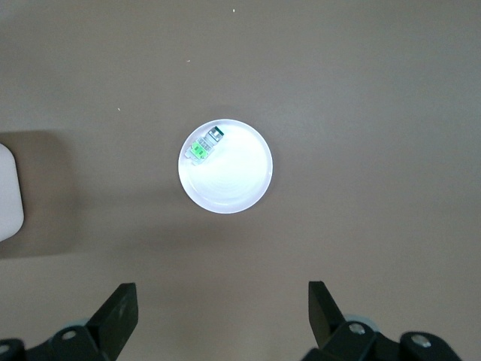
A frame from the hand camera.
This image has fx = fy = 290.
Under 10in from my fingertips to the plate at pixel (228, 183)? No.
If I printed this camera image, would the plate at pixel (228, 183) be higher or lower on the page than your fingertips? Higher.
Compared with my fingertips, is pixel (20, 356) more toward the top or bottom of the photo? Bottom.
